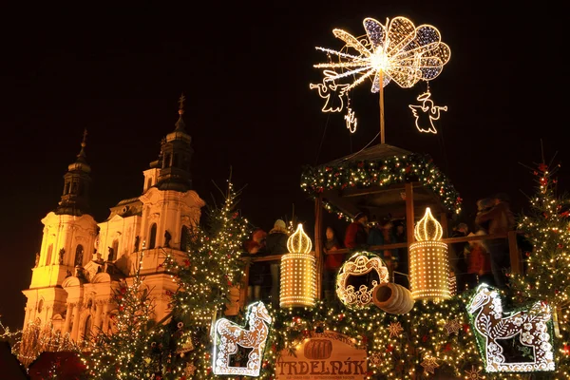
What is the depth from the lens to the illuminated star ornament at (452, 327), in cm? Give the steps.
Edge pixels: (443, 327), (461, 327)
True size parallel to the image plane ≈ 25.9 cm
Size in pixels = 461 − 443 = 18 px
Focal length ≈ 660 px
Distance from the camera = focal length × true size ÷ size in pixels = 660 × 25.9 ÷ 18 = 949.7 cm
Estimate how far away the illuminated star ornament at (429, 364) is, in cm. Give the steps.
Edge pixels: (420, 364), (438, 364)
True size parallel to the image plane ≈ 27.1 cm
Size in pixels = 438 − 420 = 18 px
Distance from the camera = focal length × true size ÷ size in pixels = 660 × 27.1 ÷ 18 = 993.7 cm
